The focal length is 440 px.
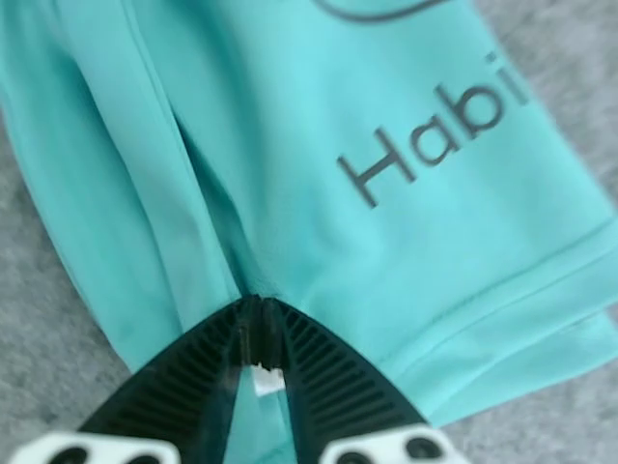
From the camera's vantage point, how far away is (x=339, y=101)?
0.392 feet

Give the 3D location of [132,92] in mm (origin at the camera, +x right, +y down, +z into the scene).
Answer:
(-44, -35, 114)

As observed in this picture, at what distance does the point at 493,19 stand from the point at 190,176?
10.3cm

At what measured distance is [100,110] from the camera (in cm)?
11.7

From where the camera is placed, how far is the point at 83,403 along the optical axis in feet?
0.47

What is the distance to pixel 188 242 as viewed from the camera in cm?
11.9

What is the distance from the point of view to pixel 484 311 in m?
0.12

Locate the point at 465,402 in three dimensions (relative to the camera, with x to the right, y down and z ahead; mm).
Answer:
(46, 50, 125)

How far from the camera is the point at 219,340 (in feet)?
0.34

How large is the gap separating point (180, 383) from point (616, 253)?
12.0 centimetres

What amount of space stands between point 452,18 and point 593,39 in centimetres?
4.7

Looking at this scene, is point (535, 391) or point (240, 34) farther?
point (535, 391)

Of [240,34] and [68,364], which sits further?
[68,364]

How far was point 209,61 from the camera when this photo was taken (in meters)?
0.12

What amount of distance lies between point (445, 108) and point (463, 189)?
0.076ft

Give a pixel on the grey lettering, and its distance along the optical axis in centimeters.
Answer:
(425, 145), 12.3 centimeters

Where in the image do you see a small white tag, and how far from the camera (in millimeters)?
[268, 380], 120 millimeters

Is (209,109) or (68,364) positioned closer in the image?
(209,109)

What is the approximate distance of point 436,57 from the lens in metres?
0.12
